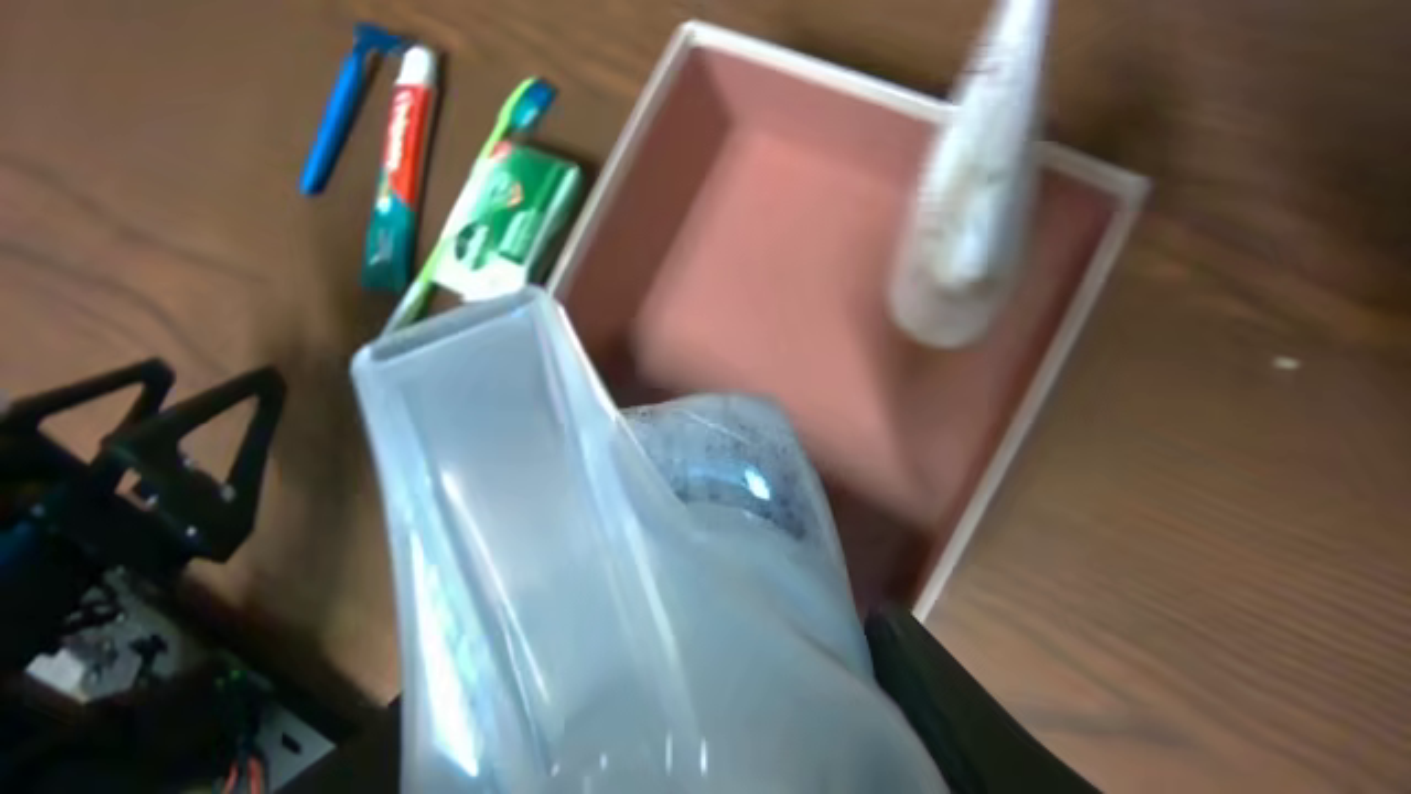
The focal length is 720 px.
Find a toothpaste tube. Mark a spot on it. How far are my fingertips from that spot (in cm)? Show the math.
Where the fingertips would meet: at (697, 656), depth ≈ 9.5 cm
Toothpaste tube: at (408, 124), depth ≈ 42.0 cm
Forward = object depth - fingertip depth = 42.0 - 9.5 = 32.5 cm
Right of the fingertips ≈ -17.1 cm
Down from the fingertips ≈ -19.4 cm
Total distance = √(forward² + right² + down²) = √(32.5² + (-17.1)² + (-19.4)²) = 41.5 cm
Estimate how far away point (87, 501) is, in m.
0.279
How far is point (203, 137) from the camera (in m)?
0.486
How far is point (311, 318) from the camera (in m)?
0.445
